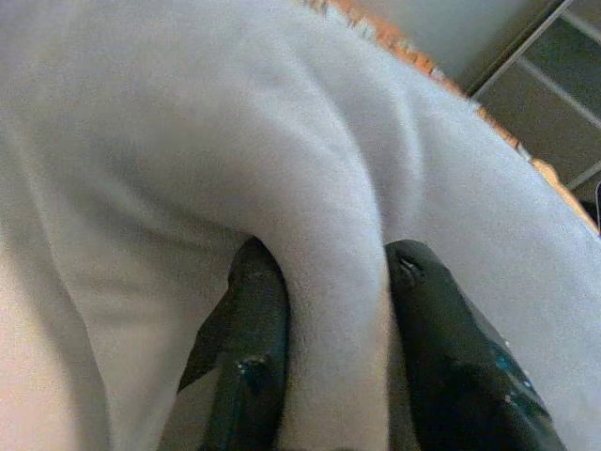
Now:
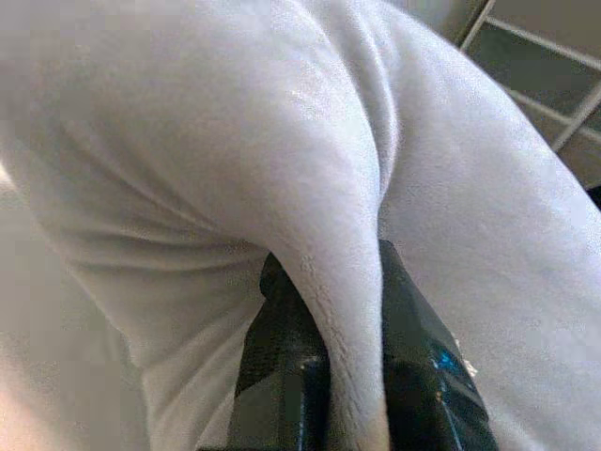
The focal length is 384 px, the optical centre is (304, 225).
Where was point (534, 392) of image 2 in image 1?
out of view
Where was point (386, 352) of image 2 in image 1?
on the gripper
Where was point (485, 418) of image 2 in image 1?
on the gripper
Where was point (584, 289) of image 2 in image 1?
out of view
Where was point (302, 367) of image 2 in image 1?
on the gripper
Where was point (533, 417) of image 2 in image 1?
out of view
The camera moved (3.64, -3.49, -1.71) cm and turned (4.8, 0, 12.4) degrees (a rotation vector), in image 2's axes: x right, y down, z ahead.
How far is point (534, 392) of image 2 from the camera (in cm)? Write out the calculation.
Match in image 1: out of view, so can't triangulate
Depth ≈ 8.6 cm
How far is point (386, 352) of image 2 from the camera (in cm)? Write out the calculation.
Match in image 1: it moves with the camera, so can't triangulate
Depth ≈ 5.7 cm
